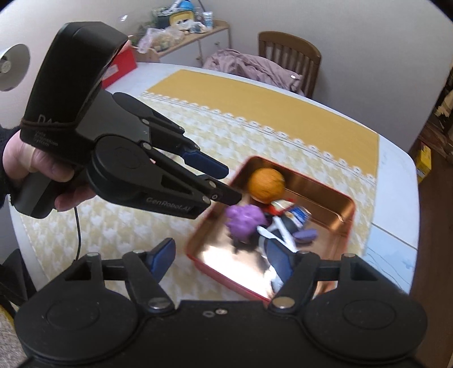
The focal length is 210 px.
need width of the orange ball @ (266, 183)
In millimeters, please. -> 55 millimeters.
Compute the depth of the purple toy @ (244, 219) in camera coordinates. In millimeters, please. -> 279 millimeters.
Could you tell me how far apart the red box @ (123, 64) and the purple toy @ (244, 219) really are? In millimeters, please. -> 827 millimeters.
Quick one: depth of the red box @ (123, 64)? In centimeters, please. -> 68.5 centimeters.
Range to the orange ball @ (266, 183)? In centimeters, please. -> 30.1 centimeters.
